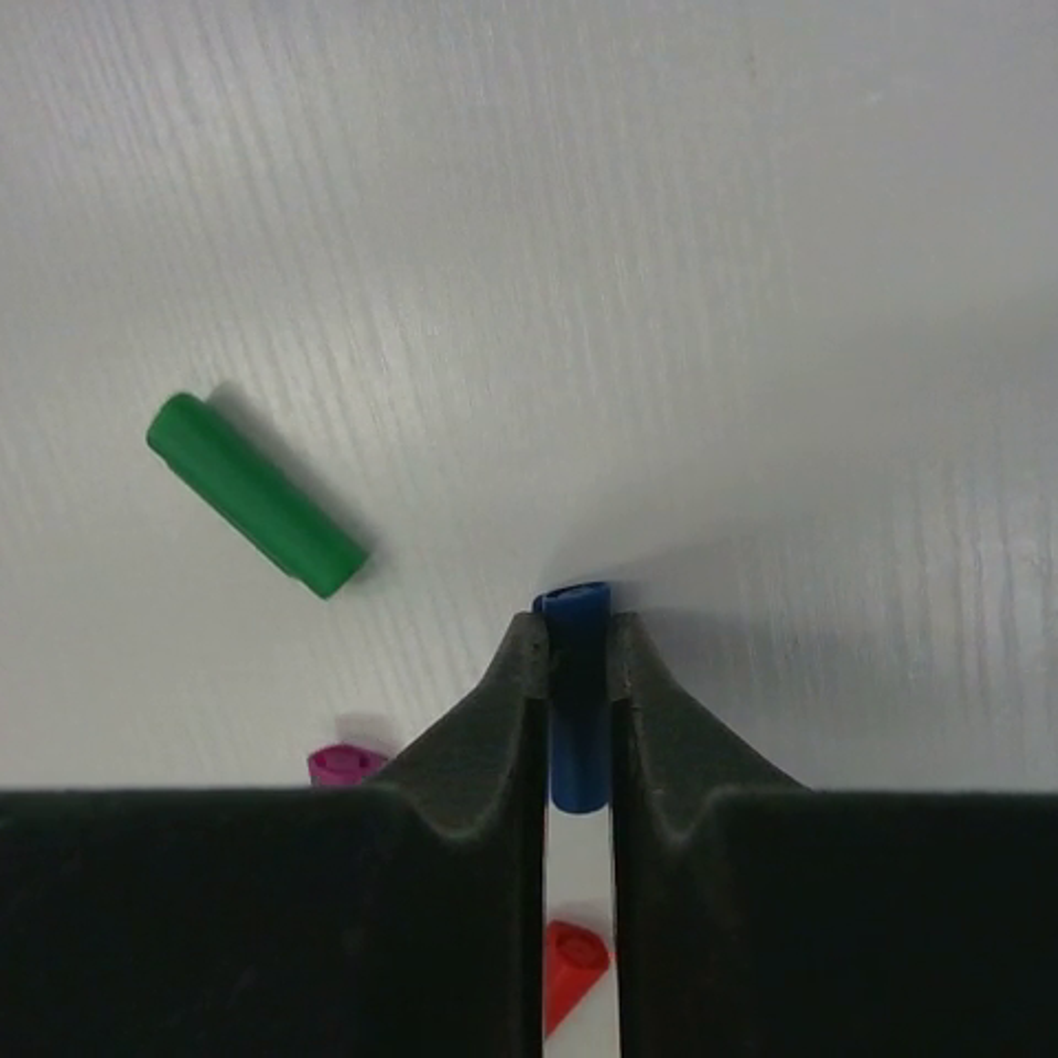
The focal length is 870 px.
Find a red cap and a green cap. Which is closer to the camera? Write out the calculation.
Red cap: pixel (576, 953), depth ≈ 16.5 cm
Green cap: pixel (203, 450), depth ≈ 14.3 cm
Depths: 14.3 < 16.5
Answer: green cap
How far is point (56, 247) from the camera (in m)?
0.147
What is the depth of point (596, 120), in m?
0.127
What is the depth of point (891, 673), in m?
0.145
